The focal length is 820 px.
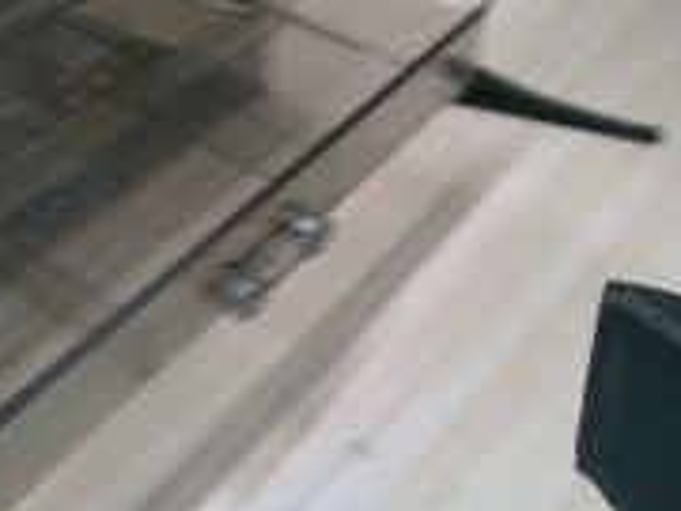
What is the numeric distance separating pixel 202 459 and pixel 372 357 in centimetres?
5.5

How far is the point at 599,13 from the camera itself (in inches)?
14.80

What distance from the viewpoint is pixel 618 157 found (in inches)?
11.87

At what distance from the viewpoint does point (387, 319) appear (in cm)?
23.8

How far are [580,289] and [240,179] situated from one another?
110 millimetres

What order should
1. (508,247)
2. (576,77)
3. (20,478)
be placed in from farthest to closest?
(576,77), (508,247), (20,478)

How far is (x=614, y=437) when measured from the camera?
0.324 ft

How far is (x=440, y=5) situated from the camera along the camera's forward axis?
0.831 ft

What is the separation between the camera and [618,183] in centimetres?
29.1

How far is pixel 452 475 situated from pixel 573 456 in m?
0.030

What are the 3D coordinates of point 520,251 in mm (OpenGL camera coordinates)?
(52, 1, -263)

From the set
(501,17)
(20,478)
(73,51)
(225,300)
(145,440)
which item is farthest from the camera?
(501,17)

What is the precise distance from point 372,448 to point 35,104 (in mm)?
129

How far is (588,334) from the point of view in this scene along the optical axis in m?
0.240

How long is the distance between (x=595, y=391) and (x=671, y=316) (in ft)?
0.045

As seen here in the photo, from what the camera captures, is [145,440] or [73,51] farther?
[73,51]

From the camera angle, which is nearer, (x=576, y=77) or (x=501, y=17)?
(x=576, y=77)

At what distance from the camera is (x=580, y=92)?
1.086ft

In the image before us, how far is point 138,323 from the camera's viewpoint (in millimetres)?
161

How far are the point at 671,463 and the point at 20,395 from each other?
0.102 metres

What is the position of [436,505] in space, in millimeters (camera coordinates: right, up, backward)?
(21, -58, -197)

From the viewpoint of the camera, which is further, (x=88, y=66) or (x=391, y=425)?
(x=88, y=66)

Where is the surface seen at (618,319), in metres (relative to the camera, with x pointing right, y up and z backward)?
(0.029, -0.007, -0.097)
